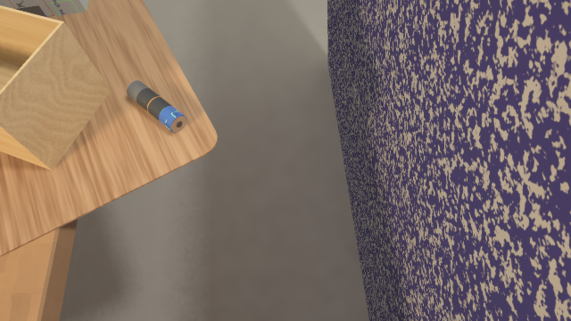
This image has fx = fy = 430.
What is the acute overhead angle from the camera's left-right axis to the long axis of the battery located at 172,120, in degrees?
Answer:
42 deg
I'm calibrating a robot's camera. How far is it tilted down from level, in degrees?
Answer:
60 deg
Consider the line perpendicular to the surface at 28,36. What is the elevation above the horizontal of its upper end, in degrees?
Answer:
0 deg
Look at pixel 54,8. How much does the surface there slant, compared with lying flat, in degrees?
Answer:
90 deg
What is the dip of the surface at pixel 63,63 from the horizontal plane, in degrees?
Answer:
90 deg
